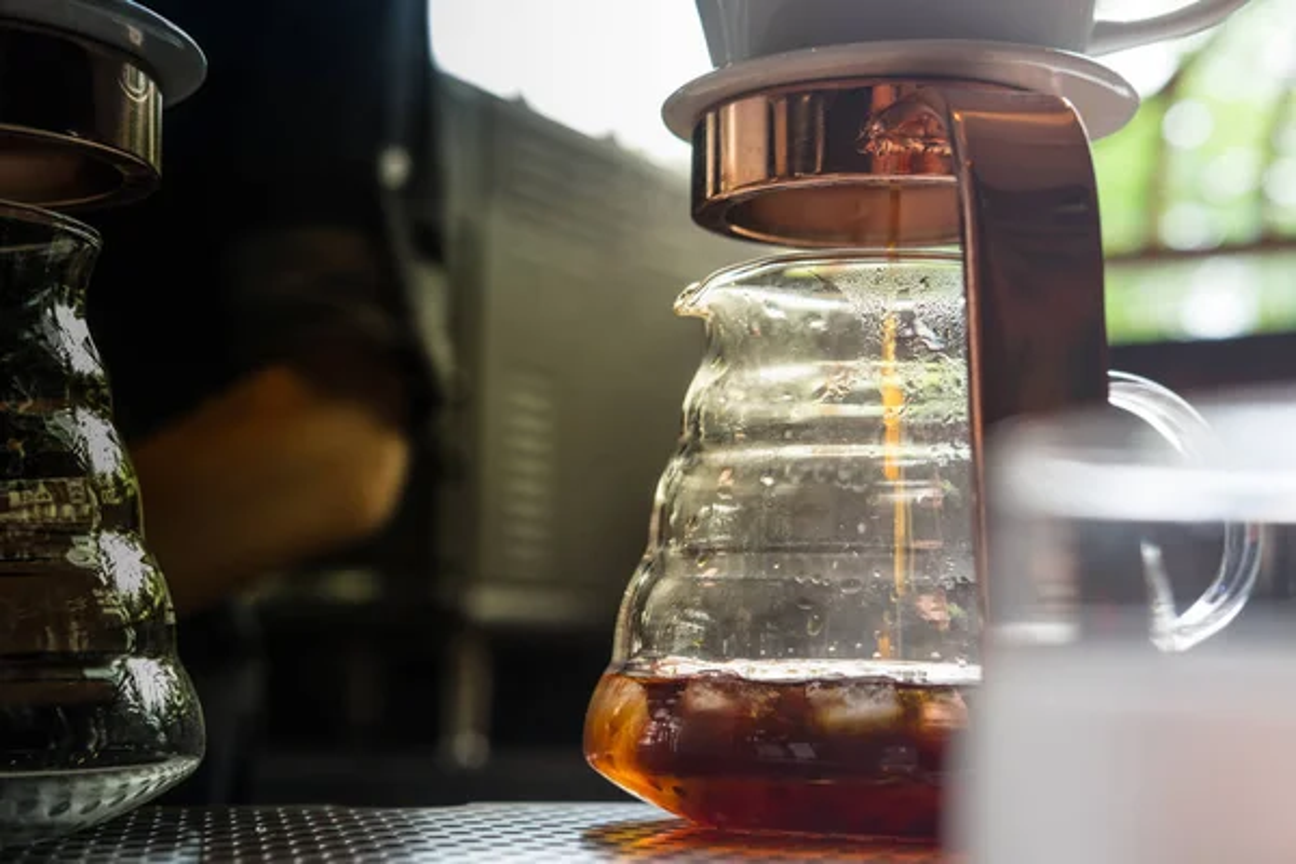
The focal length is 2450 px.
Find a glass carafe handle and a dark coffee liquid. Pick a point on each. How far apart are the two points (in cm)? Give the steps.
Glass carafe handle: at (1236, 534), depth ~ 45.0 cm
Dark coffee liquid: at (780, 750), depth ~ 47.0 cm
Difference across the image ~ 9.3 cm
Depth difference = 47.0 - 45.0 = 2.0 cm
Distance = sqrt(difference across the image**2 + depth difference**2) = sqrt(9.3**2 + 2.0**2) = 9.5 cm
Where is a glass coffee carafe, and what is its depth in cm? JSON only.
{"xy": [826, 556], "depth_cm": 50.3}
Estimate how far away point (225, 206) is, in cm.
58.5
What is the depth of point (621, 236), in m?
0.64
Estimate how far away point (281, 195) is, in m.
0.59
